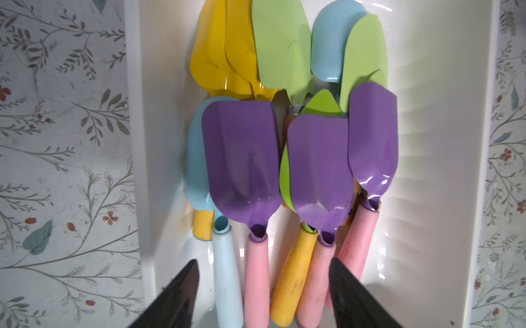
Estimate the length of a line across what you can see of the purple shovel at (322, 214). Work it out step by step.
True size ≈ 14.8 cm
Edge pixels: (318, 116), (326, 290)
Apparent size = √((326 - 318)² + (290 - 116)²) = 174 px
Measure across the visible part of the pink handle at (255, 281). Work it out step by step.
True size ≈ 2.1 cm
Edge pixels: (245, 281), (269, 281)
Apparent size = 269 - 245 = 24 px
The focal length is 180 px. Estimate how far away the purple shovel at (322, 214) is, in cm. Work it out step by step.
Depth = focal length · true size / apparent size = 180 · 14.8 / 174 = 15.3 cm
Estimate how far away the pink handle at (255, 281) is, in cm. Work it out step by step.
Depth = focal length · true size / apparent size = 180 · 2.1 / 24 = 15.8 cm
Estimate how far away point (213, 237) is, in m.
0.149
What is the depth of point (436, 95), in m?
0.166
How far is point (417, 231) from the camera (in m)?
0.185
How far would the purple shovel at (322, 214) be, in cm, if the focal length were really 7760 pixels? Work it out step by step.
Depth = focal length · true size / apparent size = 7760 · 14.8 / 174 = 660.0 cm
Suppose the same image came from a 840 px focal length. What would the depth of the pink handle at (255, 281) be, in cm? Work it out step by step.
Depth = focal length · true size / apparent size = 840 · 2.1 / 24 = 73.5 cm
